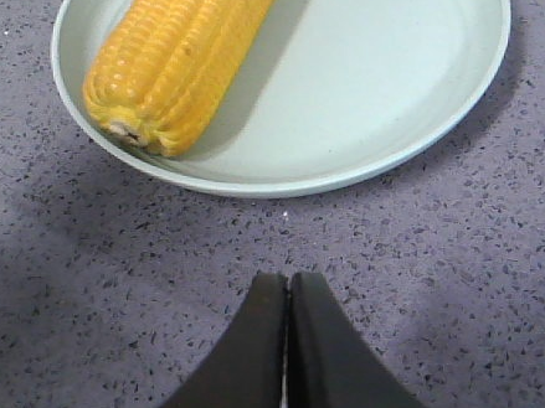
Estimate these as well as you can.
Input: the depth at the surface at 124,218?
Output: 22.9cm
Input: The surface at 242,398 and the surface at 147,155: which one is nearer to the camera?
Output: The surface at 242,398
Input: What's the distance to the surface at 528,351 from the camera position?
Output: 18.6cm
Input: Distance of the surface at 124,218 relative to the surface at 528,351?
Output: 14.3cm
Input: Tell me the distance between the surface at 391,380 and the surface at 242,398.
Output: 2.0cm
